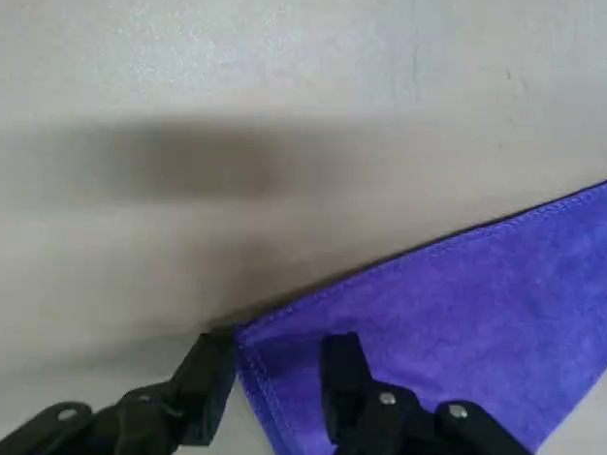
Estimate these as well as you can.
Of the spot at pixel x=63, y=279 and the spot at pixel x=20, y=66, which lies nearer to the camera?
The spot at pixel x=20, y=66.

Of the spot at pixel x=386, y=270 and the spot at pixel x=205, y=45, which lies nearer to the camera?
The spot at pixel x=205, y=45.

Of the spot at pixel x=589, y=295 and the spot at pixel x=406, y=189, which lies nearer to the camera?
The spot at pixel x=406, y=189.

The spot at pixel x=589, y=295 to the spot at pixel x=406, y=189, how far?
Approx. 11.8 centimeters.

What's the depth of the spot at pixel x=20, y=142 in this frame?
Approx. 13.2 centimeters.

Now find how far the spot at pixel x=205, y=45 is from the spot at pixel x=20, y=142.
Approx. 7.4 centimeters.

